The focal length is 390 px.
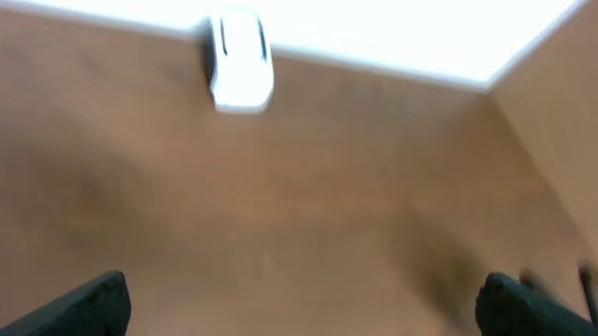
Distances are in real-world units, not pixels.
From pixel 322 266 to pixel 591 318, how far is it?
1.046 feet

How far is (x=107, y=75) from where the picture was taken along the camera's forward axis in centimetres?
51.3

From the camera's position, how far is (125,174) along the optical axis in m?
0.45

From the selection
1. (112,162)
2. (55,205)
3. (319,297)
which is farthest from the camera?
(319,297)

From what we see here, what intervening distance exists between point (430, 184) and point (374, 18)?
332mm

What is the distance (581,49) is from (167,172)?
35.61 inches

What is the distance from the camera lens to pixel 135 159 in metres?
0.47

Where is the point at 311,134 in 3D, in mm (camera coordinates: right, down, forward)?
(20, -56, 635)

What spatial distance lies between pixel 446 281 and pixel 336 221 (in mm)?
204

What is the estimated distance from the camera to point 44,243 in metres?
0.38

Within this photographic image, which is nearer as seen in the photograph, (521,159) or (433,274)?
(433,274)

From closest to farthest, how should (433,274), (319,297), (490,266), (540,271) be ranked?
(319,297)
(433,274)
(490,266)
(540,271)

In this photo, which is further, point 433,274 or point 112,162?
point 433,274

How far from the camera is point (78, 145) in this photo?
1.459 ft

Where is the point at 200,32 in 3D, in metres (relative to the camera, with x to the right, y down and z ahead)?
(-0.165, -0.227, 0.642)

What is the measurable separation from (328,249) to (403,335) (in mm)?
148

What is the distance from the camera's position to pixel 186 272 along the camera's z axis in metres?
0.43

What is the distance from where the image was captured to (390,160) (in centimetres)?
69.7

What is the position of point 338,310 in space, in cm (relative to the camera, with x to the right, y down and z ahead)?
(5.0, 17.9, 49.0)

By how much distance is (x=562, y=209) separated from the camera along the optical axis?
35.18 inches

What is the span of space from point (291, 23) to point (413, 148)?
33.1 cm

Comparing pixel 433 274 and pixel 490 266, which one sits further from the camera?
pixel 490 266

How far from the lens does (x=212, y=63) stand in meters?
0.56
